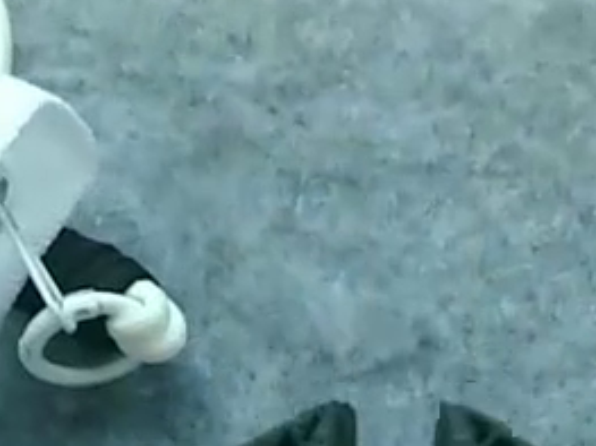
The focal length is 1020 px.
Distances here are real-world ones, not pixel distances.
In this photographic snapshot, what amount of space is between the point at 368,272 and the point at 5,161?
0.221ft

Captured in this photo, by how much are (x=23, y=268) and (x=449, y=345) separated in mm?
75

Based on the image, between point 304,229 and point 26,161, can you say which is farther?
point 304,229

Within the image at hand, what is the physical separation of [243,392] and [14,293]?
0.141 ft

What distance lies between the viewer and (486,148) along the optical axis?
0.666ft

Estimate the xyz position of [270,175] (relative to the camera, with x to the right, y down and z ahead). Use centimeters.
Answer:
(-0.5, -1.0, 20.6)

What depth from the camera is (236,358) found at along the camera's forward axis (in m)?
0.191

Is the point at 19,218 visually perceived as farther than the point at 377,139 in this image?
No

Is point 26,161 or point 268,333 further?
point 268,333

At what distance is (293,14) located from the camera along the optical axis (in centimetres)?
22.2

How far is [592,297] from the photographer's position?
18.7cm

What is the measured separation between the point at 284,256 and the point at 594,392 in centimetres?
6.4

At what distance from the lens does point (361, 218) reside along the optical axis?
0.200 m

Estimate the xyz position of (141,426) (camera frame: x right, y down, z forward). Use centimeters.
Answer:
(-2.8, 3.7, 18.9)

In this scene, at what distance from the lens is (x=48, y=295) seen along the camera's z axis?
171mm

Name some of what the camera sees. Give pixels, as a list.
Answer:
- pull ring (87,336)

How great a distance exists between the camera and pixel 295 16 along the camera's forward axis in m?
0.222

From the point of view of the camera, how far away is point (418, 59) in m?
0.214
